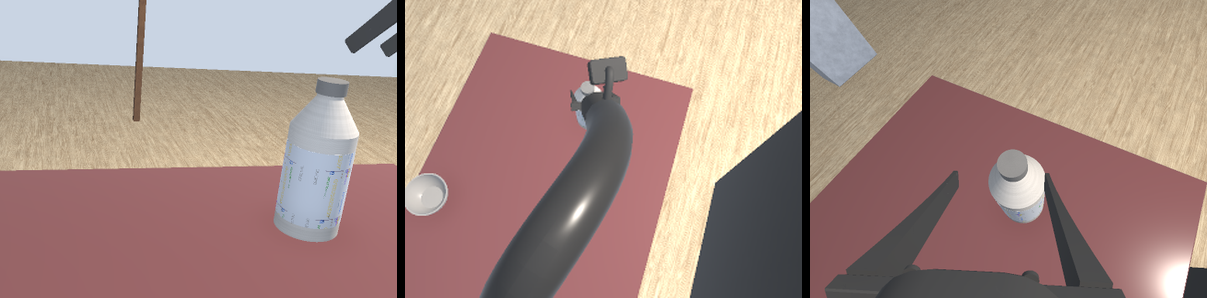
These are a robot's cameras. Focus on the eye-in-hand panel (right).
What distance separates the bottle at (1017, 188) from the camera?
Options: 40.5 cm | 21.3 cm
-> 21.3 cm
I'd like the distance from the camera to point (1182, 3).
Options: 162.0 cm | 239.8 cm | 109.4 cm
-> 162.0 cm
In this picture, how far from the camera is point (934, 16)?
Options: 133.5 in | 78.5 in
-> 78.5 in
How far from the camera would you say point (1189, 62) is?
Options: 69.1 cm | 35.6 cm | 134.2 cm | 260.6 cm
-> 134.2 cm
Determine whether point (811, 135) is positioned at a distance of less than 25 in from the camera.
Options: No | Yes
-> No
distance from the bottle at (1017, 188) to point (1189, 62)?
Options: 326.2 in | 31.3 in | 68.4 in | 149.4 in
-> 68.4 in
